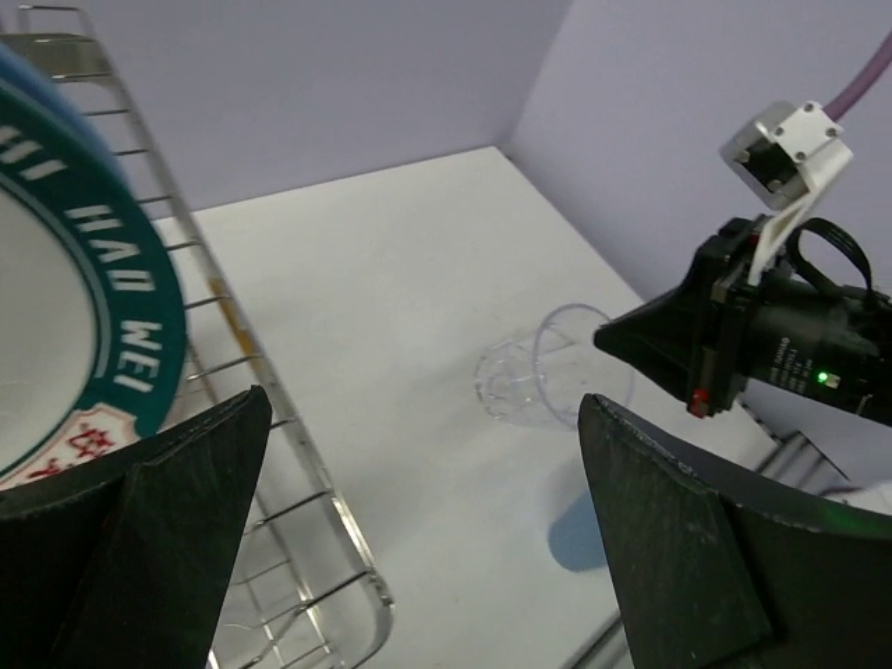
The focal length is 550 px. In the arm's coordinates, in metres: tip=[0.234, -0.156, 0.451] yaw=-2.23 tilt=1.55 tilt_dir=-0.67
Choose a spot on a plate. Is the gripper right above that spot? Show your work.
Plate: pixel (91, 298)
Spot straight below the gripper: (292, 647)
Error right in the image ≈ -0.106 m
Error up in the image ≈ 0.043 m
Image right, in the arm's axes = (cos(yaw), sin(yaw)) = (cos(-2.23), sin(-2.23)) = (-0.612, -0.790)
Image up, in the arm's axes = (-sin(yaw), cos(yaw)) = (0.790, -0.612)
Move = error right × image right + error up × image up = -0.106 × (-0.612, -0.790) + 0.043 × (0.790, -0.612) = (0.099, 0.057) m
Target = tip + move = (0.234, -0.156) + (0.099, 0.057) = (0.333, -0.099) m
Distance to move = √(0.099² + 0.057²) = 0.114 m
Lined up (within 0.02 m)? 0.114 ≥ 0.02, so no
